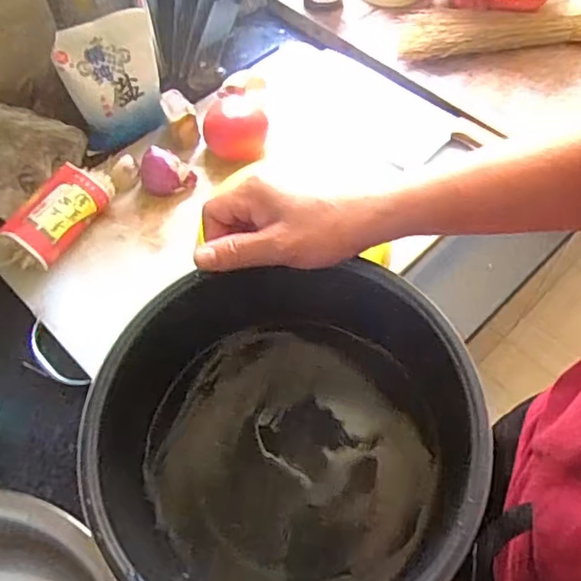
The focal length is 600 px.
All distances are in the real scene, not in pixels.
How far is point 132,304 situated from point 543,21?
2.076ft

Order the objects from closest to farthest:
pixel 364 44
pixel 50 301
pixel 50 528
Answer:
pixel 50 528 → pixel 50 301 → pixel 364 44

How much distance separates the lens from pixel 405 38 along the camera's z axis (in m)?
0.760

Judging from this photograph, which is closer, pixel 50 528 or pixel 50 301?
pixel 50 528

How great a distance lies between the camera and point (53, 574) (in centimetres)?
47.3

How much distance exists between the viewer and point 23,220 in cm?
60.3

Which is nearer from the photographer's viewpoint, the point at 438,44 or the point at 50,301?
the point at 50,301

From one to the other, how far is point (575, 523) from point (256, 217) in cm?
23.6

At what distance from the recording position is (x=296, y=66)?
0.752 metres

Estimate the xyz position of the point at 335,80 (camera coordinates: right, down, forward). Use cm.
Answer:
(5.8, -26.8, 75.8)

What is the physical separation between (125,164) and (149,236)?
9.6 centimetres

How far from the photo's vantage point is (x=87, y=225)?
64.1 centimetres

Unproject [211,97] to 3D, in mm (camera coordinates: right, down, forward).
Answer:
(-100, -246, 760)

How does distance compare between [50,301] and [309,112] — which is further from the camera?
[309,112]

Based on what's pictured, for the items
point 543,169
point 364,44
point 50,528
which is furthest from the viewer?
point 364,44

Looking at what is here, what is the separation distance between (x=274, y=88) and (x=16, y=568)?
21.84 inches

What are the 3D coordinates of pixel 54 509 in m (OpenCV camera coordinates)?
(-0.164, 0.152, 0.419)

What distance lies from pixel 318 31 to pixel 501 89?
263 millimetres

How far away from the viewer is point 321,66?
772 millimetres

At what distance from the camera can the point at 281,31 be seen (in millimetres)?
867

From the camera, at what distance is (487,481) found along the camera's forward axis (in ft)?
1.048

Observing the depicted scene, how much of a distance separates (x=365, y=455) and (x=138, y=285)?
0.300 meters

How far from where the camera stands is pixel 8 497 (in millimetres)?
427
